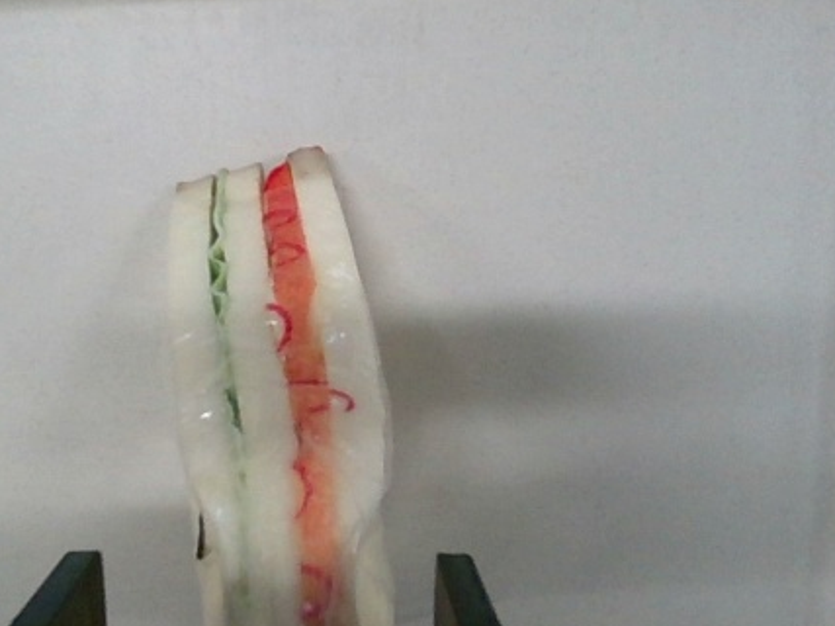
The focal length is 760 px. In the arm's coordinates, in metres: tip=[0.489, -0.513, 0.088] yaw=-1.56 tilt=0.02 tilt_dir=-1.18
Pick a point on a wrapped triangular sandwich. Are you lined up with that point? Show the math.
Wrapped triangular sandwich: pixel (280, 447)
Going straight down, the gripper lands at: (274, 575)
Offset right in the image ≈ 0.001 m
Offset up in the image ≈ 0.025 m
Image right, in the arm's axes = (cos(yaw), sin(yaw)) = (cos(-1.56), sin(-1.56)) = (0.011, -1.000)
Image up, in the arm's axes = (-sin(yaw), cos(yaw)) = (1.000, 0.011)
Move = offset right * image right + offset up * image up = 0.001 * (0.011, -1.000) + 0.025 * (1.000, 0.011) = (0.025, -0.001) m
Target = tip + move = (0.489, -0.513) + (0.025, -0.001) = (0.514, -0.514) m
Distance to move = sqrt(0.025^2 + (-0.001)^2) = 0.025 m
Lined up (within 0.02 m)? 0.025 >= 0.02, so no
